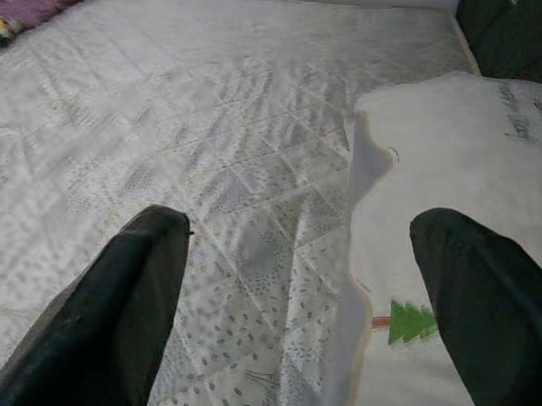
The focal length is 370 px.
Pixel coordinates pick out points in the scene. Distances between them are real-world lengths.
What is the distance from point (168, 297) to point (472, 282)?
0.07m

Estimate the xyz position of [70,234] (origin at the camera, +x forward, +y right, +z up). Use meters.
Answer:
(0.524, -0.279, -0.044)

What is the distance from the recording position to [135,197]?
577 millimetres

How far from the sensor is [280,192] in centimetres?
59.3

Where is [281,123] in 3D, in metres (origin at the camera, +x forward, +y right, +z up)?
(0.728, 0.020, 0.154)

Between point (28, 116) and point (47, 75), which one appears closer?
point (28, 116)

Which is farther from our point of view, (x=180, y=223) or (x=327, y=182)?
(x=327, y=182)

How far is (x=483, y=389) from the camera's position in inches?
2.95

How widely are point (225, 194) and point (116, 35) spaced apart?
717 millimetres

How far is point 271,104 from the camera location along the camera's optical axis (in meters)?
0.78

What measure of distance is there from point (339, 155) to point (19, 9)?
3.426 ft

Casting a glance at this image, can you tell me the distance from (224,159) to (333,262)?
26.6 cm

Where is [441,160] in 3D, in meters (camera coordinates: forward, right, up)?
(0.405, 0.185, 0.046)

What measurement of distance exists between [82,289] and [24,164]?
0.69m

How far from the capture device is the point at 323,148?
2.218ft

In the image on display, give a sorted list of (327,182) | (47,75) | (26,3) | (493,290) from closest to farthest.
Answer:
(493,290), (327,182), (47,75), (26,3)

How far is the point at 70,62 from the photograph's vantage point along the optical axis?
0.91 meters

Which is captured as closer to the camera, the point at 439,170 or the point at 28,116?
the point at 439,170

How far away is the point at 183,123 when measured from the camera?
0.72 metres

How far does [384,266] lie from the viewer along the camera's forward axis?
1.153 feet

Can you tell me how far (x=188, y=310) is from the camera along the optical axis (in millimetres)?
446

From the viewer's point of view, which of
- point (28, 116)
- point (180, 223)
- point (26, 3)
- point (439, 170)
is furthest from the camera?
point (26, 3)

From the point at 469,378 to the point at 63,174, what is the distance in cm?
66.4
